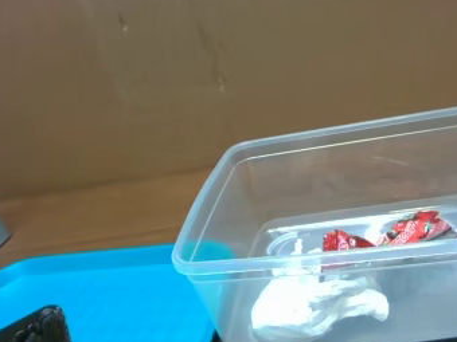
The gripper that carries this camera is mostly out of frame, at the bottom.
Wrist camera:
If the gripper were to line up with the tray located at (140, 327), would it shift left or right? That's left.
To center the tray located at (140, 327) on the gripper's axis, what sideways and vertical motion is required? It's 11.9 cm to the left and 21.0 cm down.
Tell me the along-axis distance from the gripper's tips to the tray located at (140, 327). I'd say 21.5 cm.
